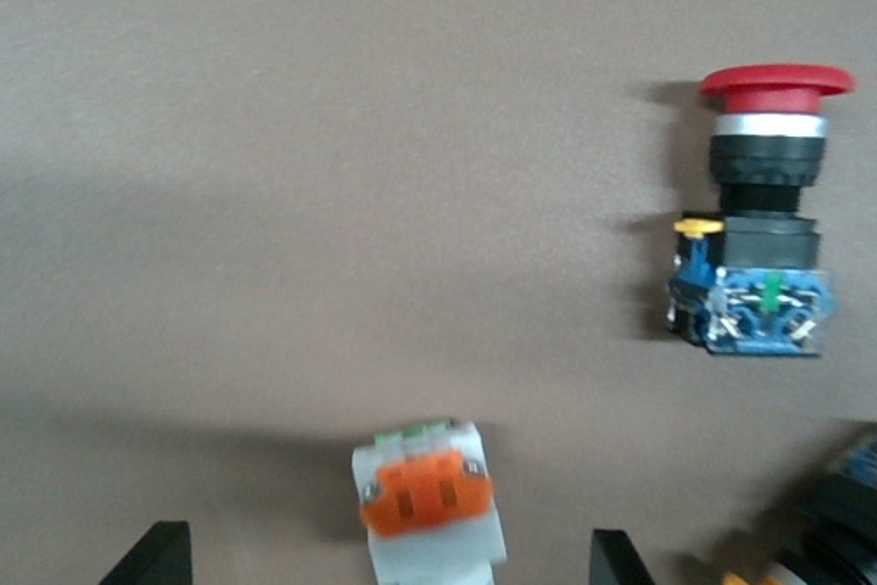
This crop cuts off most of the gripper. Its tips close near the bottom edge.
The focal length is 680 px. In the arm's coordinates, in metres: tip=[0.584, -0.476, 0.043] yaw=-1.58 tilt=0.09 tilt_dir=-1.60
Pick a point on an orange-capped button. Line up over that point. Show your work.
Orange-capped button: at (851, 577)
Spot straight below the gripper: (389, 535)
Gap right in the picture ≈ 0.133 m
Gap up in the picture ≈ -0.020 m
Picture right, in the arm's axes = (cos(yaw), sin(yaw)) = (cos(-1.58), sin(-1.58)) = (-0.009, -1.000)
Picture up, in the arm's axes = (-sin(yaw), cos(yaw)) = (1.000, -0.009)
Move = gap right × picture right + gap up × picture up = 0.133 × (-0.009, -1.000) + (-0.020) × (1.000, -0.009) = (-0.021, -0.133) m
Target = tip + move = (0.584, -0.476) + (-0.021, -0.133) = (0.563, -0.609) m
Length of the move = √((-0.021)² + (-0.133)²) = 0.135 m
Lined up before moving (within 0.02 m)? 0.135 ≥ 0.02, so no
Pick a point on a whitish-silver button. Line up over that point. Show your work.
Whitish-silver button: at (431, 531)
Spot straight below the gripper: (389, 535)
Gap right in the picture ≈ 0.011 m
Gap up in the picture ≈ 0.001 m
Picture right, in the arm's axes = (cos(yaw), sin(yaw)) = (cos(-1.58), sin(-1.58)) = (-0.009, -1.000)
Picture up, in the arm's axes = (-sin(yaw), cos(yaw)) = (1.000, -0.009)
Move = gap right × picture right + gap up × picture up = 0.011 × (-0.009, -1.000) + 0.001 × (1.000, -0.009) = (0.001, -0.011) m
Target = tip + move = (0.584, -0.476) + (0.001, -0.011) = (0.585, -0.487) m
Length of the move = √(0.001² + (-0.011)²) = 0.011 m
Lined up before moving (within 0.02 m)? 0.011 < 0.02, so yes
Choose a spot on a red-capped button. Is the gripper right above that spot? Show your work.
Red-capped button: at (757, 216)
Spot straight below the gripper: (389, 535)
Gap right in the picture ≈ 0.100 m
Gap up in the picture ≈ 0.084 m
Picture right, in the arm's axes = (cos(yaw), sin(yaw)) = (cos(-1.58), sin(-1.58)) = (-0.009, -1.000)
Picture up, in the arm's axes = (-sin(yaw), cos(yaw)) = (1.000, -0.009)
Move = gap right × picture right + gap up × picture up = 0.100 × (-0.009, -1.000) + 0.084 × (1.000, -0.009) = (0.083, -0.101) m
Target = tip + move = (0.584, -0.476) + (0.083, -0.101) = (0.667, -0.577) m
Length of the move = √(0.083² + (-0.101)²) = 0.131 m
Lined up (within 0.02 m)? 0.131 ≥ 0.02, so no
